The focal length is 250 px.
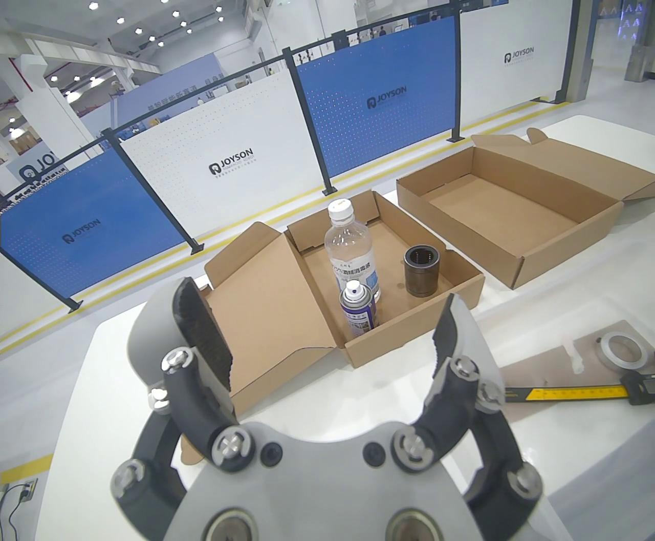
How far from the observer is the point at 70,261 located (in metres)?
2.205

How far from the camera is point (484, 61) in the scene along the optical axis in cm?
206.5

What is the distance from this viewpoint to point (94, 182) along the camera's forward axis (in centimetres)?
190.1

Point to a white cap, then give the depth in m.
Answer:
(341, 210), 0.298 m

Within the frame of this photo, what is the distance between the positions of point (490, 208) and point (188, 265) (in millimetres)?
2369

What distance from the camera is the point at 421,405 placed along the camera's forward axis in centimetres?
29.6

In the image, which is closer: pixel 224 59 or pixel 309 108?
pixel 309 108

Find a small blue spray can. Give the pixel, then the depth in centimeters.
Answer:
(358,308), 30.4 centimeters

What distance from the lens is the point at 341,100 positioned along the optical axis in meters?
2.047

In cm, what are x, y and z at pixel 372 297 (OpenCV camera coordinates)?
(6.5, 2.2, 31.5)

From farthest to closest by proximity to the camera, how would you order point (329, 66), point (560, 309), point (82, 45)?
point (82, 45)
point (329, 66)
point (560, 309)

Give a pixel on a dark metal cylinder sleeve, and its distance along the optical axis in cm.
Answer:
(422, 269), 35.0 cm

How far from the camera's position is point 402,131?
91.98 inches

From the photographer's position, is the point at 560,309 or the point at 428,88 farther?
the point at 428,88

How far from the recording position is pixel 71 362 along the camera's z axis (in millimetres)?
1839

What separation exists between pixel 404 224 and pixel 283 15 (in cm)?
302.8

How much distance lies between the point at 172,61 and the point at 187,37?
30.5 centimetres

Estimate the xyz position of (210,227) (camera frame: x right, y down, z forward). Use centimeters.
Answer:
(-112.3, -52.9, 243.4)

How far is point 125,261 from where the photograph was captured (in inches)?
93.59

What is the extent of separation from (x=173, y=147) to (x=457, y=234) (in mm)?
2336
